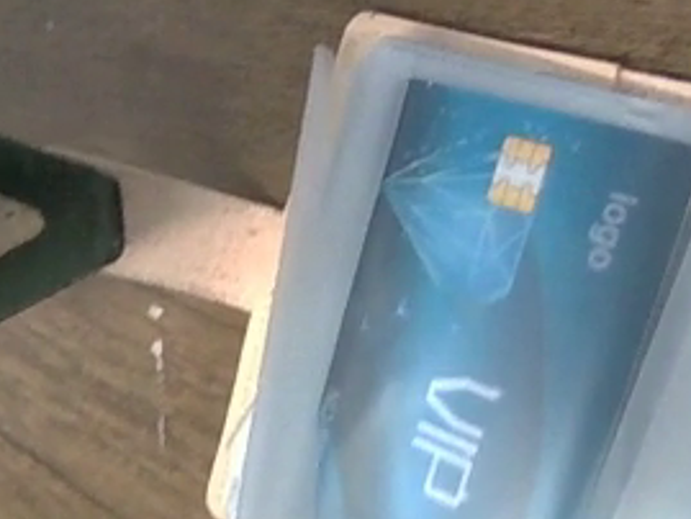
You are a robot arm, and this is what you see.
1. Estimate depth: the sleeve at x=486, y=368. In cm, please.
15.8 cm
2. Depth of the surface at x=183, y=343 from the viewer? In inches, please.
8.7 in
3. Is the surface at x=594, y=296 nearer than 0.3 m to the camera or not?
Yes
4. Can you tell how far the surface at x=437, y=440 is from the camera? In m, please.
0.162 m
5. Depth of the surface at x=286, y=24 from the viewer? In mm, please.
212 mm
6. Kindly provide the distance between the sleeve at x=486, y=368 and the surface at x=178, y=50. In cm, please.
11.7 cm
